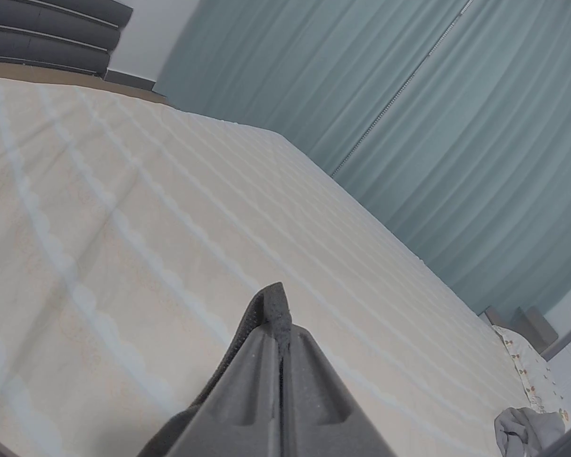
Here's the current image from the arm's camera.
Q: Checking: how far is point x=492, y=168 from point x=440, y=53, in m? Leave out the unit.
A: 0.69
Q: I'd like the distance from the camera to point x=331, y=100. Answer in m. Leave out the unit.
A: 1.27
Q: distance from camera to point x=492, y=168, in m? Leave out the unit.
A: 1.05
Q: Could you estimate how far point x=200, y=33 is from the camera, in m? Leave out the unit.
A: 1.44
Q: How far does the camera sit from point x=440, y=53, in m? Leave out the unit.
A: 0.98
